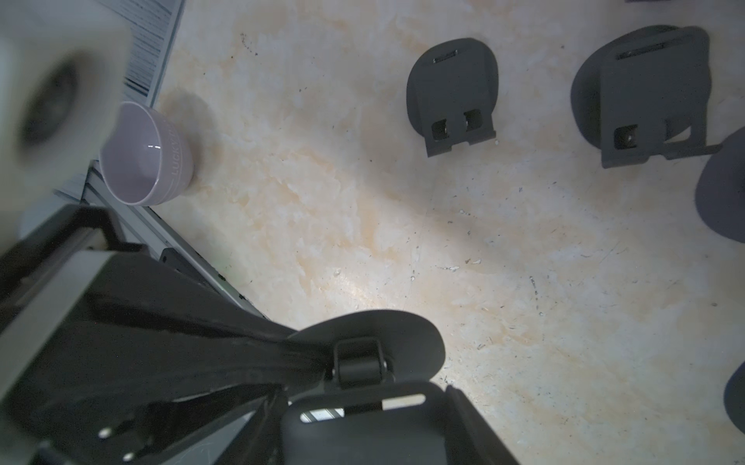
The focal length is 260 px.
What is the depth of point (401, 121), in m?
0.27
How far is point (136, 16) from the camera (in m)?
0.37
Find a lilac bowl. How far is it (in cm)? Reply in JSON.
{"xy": [144, 156], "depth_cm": 35.5}
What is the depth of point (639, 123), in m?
0.19
